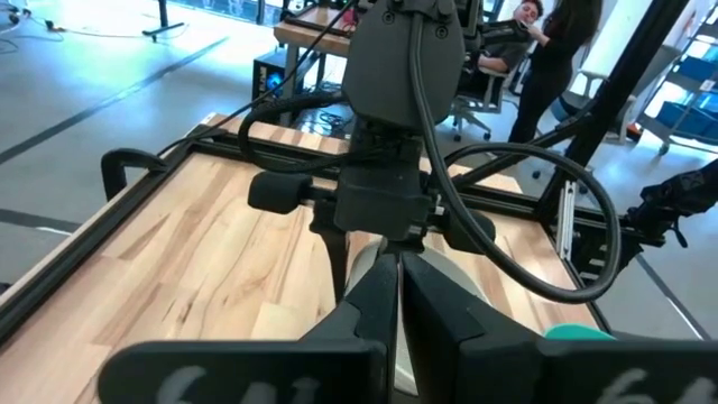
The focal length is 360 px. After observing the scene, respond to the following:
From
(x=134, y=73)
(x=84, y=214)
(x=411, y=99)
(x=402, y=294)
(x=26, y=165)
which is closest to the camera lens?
(x=402, y=294)

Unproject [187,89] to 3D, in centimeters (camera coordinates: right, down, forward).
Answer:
(-139.6, -93.1, 288.7)

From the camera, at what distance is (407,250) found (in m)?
0.273

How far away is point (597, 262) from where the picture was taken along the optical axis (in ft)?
2.600

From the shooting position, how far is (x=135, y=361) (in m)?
0.035

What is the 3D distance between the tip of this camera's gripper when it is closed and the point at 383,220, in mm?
114

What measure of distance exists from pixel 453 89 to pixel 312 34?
1779 millimetres

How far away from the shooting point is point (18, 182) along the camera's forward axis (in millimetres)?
1684

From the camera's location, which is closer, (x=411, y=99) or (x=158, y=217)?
(x=411, y=99)

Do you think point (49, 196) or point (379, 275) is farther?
point (49, 196)

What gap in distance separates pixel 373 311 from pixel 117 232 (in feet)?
1.802

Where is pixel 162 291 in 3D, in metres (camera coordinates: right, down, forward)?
(-0.244, 0.104, 0.440)

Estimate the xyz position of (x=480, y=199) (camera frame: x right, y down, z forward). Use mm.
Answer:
(250, -14, 769)

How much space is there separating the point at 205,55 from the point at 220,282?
3761 millimetres

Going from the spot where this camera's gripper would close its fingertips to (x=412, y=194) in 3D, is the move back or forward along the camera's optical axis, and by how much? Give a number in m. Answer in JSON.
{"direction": "forward", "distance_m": 0.107}

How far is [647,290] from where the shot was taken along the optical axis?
199.2 centimetres

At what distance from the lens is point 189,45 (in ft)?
12.175

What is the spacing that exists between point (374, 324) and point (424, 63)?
0.153 metres

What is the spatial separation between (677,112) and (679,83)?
305mm

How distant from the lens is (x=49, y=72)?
8.592 ft

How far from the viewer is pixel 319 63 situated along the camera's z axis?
2.915m

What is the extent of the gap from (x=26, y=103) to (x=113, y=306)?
265.0 cm

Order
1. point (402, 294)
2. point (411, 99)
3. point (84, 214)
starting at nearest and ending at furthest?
point (402, 294) < point (411, 99) < point (84, 214)

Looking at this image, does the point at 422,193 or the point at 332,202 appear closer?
the point at 422,193

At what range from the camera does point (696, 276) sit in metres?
2.197

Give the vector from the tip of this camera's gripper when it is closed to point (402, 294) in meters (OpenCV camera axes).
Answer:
(0.000, 0.003, -0.018)

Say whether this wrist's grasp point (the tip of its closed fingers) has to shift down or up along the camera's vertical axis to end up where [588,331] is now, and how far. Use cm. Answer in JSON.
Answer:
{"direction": "down", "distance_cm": 13.4}
